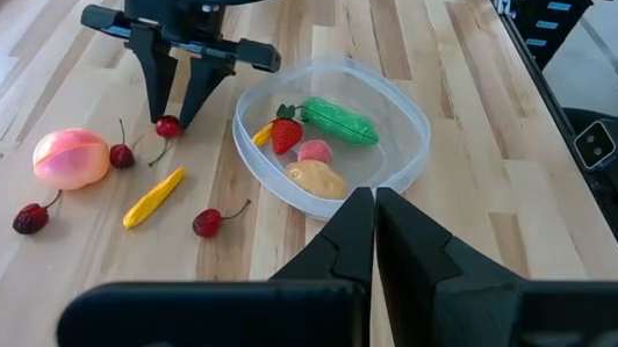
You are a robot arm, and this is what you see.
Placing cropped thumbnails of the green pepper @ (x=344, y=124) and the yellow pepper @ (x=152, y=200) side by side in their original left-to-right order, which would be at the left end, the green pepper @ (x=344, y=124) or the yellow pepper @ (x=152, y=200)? The yellow pepper
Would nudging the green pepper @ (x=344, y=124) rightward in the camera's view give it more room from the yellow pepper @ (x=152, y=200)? Yes
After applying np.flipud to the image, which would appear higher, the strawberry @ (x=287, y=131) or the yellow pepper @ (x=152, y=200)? The yellow pepper
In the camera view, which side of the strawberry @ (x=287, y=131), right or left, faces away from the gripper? Left
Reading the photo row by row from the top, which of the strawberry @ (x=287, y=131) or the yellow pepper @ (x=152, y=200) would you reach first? The strawberry
